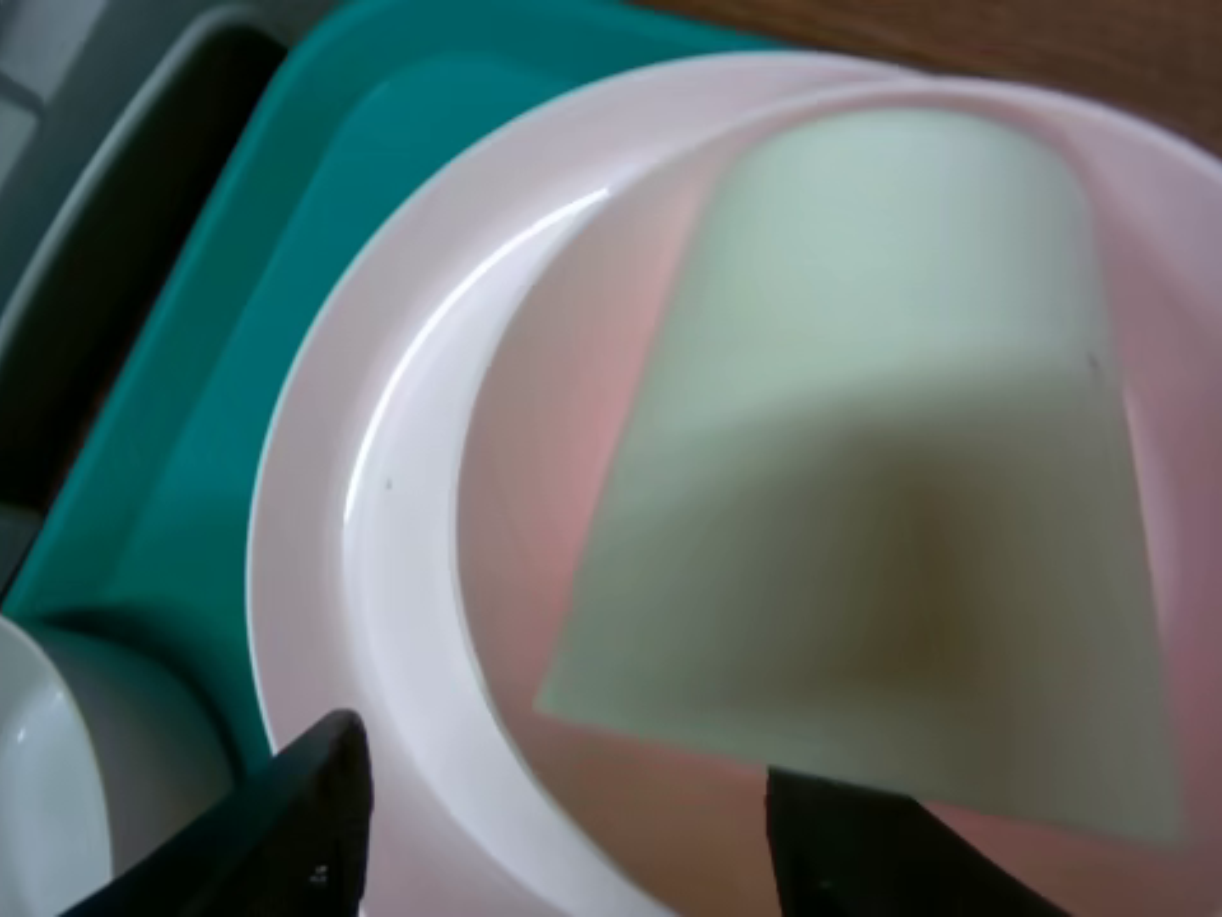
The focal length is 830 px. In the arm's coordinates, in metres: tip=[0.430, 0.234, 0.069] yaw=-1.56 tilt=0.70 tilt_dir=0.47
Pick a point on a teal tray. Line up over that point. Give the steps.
Teal tray: at (416, 72)
Where the gripper would land: (692, 700)
Gap right in the image ≈ -0.072 m
Gap up in the image ≈ 0.158 m
Image right, in the arm's axes = (cos(yaw), sin(yaw)) = (cos(-1.56), sin(-1.56)) = (0.011, -1.000)
Image up, in the arm's axes = (-sin(yaw), cos(yaw)) = (1.000, 0.011)
Move = gap right × image right + gap up × image up = -0.072 × (0.011, -1.000) + 0.158 × (1.000, 0.011) = (0.157, 0.074) m
Target = tip + move = (0.430, 0.234) + (0.157, 0.074) = (0.587, 0.308) m
Length of the move = √(0.157² + 0.074²) = 0.174 m
Lined up already (within 0.02 m)? 0.174 ≥ 0.02, so no
